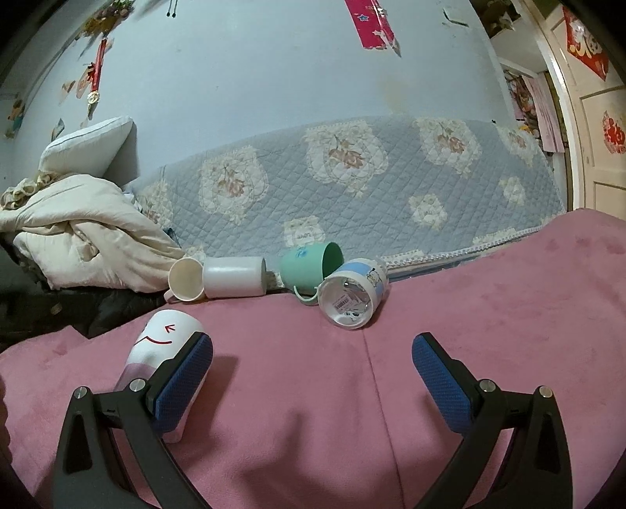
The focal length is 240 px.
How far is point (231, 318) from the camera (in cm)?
34.4
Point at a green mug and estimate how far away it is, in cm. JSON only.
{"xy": [305, 266], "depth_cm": 38.0}
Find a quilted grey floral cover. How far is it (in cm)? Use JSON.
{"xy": [409, 191], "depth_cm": 50.6}
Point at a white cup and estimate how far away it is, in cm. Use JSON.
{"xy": [238, 276], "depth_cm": 40.8}
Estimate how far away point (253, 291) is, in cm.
41.6
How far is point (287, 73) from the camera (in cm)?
54.5
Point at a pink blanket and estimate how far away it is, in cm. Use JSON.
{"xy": [307, 412], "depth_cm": 17.6}
